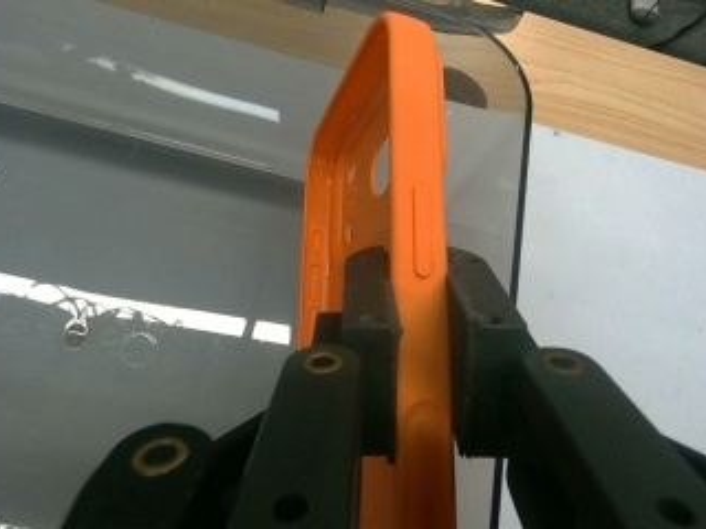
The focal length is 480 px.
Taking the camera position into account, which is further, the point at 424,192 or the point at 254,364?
the point at 254,364

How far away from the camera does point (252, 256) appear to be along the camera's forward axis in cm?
19.1

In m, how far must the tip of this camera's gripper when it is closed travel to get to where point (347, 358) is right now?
0.043

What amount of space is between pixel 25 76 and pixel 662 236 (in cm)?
29.6

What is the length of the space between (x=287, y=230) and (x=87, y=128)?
92 millimetres

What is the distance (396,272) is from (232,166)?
0.134 m

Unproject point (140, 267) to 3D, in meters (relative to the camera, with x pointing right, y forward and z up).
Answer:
(-0.080, 0.183, -0.001)

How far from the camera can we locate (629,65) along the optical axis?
0.293 m

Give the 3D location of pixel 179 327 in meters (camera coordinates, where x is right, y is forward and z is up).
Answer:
(-0.063, 0.178, -0.023)

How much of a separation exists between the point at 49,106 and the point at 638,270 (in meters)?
0.268

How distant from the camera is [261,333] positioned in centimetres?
18.2

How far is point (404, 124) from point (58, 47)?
18.6cm

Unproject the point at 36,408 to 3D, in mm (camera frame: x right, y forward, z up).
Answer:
(-105, 162, -48)

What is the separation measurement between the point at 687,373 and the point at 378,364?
19.7cm

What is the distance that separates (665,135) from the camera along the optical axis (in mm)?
279

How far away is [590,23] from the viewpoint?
4.221ft

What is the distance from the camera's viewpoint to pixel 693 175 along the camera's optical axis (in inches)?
9.65

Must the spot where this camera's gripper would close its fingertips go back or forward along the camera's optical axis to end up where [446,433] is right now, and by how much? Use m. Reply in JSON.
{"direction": "back", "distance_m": 0.031}

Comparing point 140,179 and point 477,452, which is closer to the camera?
point 477,452

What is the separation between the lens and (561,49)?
287 millimetres

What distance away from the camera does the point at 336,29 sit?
0.234 meters

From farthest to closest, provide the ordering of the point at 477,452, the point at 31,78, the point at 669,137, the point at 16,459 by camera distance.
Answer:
the point at 669,137 > the point at 31,78 > the point at 16,459 > the point at 477,452

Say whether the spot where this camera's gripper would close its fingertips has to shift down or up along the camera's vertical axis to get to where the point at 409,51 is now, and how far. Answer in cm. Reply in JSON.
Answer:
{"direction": "up", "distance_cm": 5.6}

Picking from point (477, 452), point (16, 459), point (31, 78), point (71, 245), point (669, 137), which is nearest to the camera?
point (477, 452)

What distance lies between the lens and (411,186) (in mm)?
96

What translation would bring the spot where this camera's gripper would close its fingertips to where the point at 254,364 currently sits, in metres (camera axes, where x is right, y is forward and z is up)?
(-0.048, 0.065, -0.031)

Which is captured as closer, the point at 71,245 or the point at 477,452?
the point at 477,452
